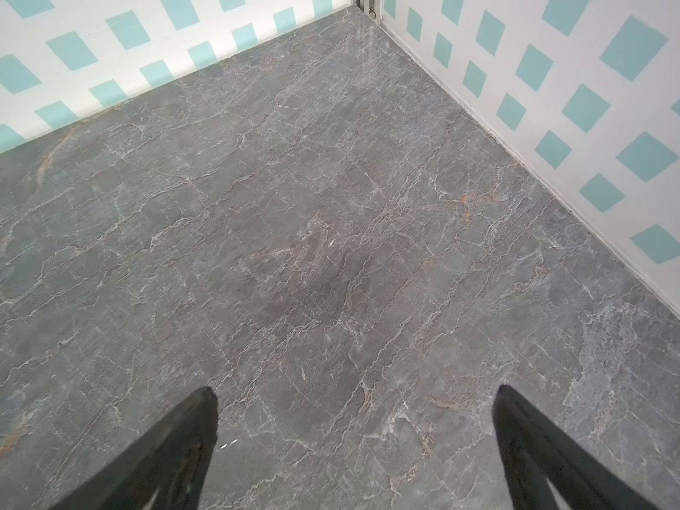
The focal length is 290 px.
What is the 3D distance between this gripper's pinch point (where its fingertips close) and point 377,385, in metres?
0.121

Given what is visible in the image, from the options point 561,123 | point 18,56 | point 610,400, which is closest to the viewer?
point 610,400

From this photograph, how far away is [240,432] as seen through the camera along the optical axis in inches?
8.07

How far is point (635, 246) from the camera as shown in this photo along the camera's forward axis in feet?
0.841

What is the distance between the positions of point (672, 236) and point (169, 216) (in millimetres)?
441

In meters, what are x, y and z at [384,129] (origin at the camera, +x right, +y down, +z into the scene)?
(0.047, -0.124, 0.294)

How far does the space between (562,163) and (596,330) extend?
0.163 metres

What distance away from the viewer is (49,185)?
0.298 m

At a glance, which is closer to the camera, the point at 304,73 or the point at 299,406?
the point at 299,406

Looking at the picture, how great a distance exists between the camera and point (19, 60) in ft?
0.990

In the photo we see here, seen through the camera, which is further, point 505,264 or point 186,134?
point 186,134

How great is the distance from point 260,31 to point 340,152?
241mm

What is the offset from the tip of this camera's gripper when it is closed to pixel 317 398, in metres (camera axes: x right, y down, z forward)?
(-0.020, 0.048, 0.112)

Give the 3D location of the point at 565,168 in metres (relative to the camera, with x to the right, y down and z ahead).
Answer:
(0.233, -0.083, 0.280)

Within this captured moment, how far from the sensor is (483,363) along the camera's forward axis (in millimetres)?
207

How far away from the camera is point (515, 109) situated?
297mm

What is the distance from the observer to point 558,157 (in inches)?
11.04

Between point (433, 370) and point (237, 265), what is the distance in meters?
0.176

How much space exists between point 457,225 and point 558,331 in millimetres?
107

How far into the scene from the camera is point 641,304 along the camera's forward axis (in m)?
0.212

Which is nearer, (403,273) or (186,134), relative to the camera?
(403,273)

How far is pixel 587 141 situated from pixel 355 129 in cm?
21.9

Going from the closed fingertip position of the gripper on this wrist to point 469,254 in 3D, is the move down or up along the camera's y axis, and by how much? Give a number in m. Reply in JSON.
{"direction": "up", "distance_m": 0.048}

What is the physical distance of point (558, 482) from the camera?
0.220 feet

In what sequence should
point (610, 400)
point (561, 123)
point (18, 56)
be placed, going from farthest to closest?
1. point (18, 56)
2. point (561, 123)
3. point (610, 400)

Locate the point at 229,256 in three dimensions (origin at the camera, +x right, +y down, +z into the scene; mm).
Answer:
(-96, 1, 254)

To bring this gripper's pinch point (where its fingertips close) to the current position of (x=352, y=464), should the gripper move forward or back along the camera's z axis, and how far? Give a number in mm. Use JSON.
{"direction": "forward", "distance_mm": 97}
